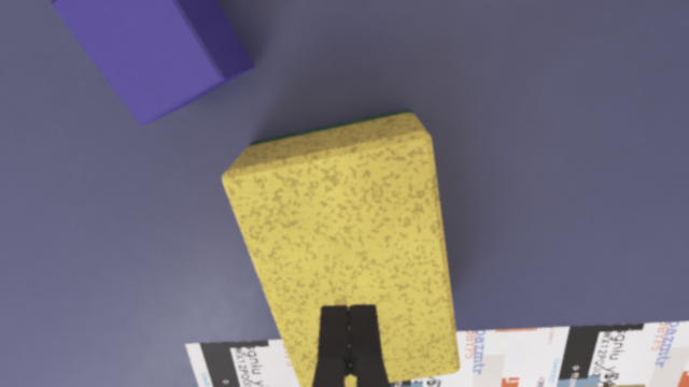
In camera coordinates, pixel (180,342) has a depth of 20 centimetres.
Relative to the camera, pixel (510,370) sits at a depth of 20 centimetres.
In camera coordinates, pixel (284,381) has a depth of 21 centimetres.
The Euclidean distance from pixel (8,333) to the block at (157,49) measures 20 centimetres.
